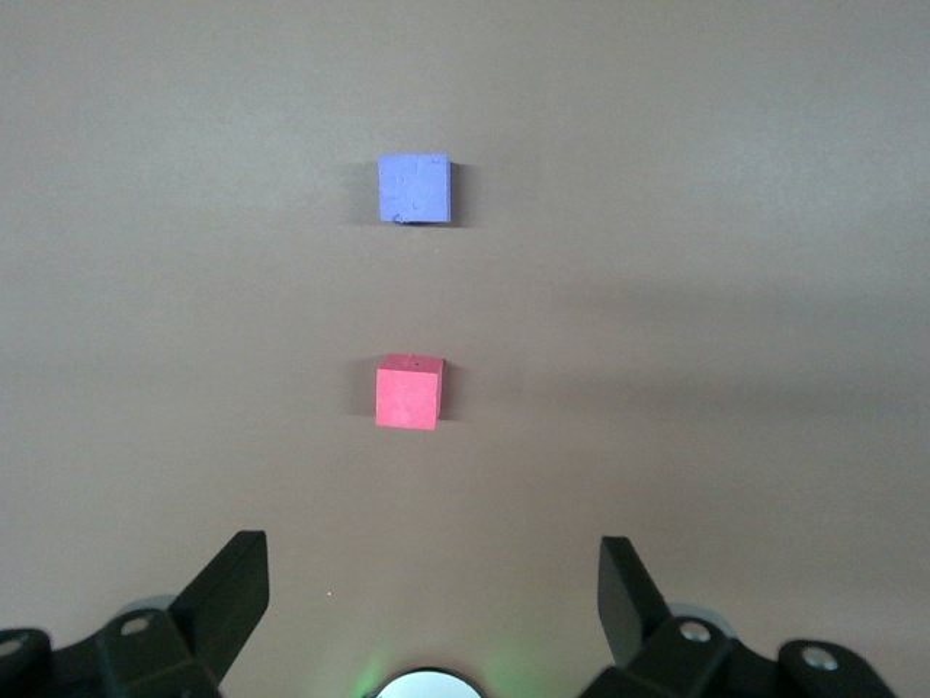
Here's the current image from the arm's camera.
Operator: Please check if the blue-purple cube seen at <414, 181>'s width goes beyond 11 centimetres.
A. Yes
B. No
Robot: B. No
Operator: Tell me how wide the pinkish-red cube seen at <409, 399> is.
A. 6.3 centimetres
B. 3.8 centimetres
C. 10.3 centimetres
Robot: A. 6.3 centimetres
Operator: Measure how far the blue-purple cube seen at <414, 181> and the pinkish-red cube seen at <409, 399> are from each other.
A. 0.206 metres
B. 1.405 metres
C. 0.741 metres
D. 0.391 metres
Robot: A. 0.206 metres
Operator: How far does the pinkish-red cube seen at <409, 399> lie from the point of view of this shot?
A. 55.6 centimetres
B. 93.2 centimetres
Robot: A. 55.6 centimetres
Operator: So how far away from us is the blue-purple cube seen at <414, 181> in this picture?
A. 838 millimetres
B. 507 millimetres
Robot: B. 507 millimetres
